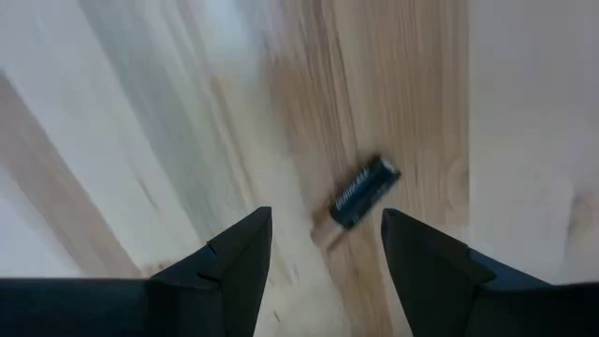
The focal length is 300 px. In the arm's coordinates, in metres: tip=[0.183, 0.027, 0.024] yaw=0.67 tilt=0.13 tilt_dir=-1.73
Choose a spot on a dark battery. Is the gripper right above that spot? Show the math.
Dark battery: at (361, 191)
Spot straight below the gripper: (331, 187)
Error right in the picture ≈ 0.013 m
Error up in the picture ≈ 0.001 m
Picture right, in the arm's axes = (cos(yaw), sin(yaw)) = (cos(0.67), sin(0.67)) = (0.784, 0.621)
Picture up, in the arm's axes = (-sin(yaw), cos(yaw)) = (-0.621, 0.784)
Move = error right * picture right + error up * picture up = 0.013 * (0.784, 0.621) + 0.001 * (-0.621, 0.784) = (0.010, 0.009) m
Goal = tip + move = (0.183, 0.027) + (0.010, 0.009) = (0.193, 0.036) m
Length of the move = sqrt(0.010^2 + 0.009^2) = 0.013 m
Lined up (within 0.02 m)? 0.013 < 0.02, so yes
